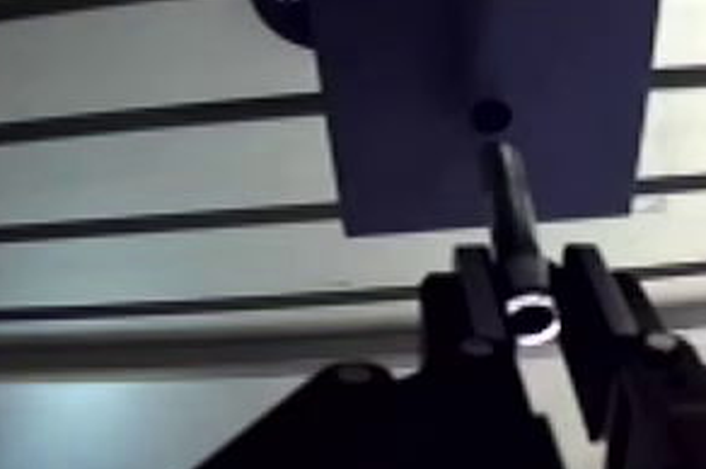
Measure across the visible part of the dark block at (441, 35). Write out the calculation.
Actual span ~ 7.3 cm
Edges: (314, 45), (654, 19)
Span in pixels = sqrt((654 - 314)**2 + (45 - 19)**2) = 341 px
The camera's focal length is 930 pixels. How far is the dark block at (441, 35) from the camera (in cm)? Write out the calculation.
Depth = focal length * actual span / span in pixels = 930 * 7.3 / 341 = 19.9 cm
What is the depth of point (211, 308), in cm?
37.6
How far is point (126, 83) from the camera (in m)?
0.291
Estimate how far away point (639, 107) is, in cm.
20.8
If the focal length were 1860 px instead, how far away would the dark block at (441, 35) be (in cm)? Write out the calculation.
Depth = focal length * actual span / span in pixels = 1860 * 7.3 / 341 = 39.8 cm
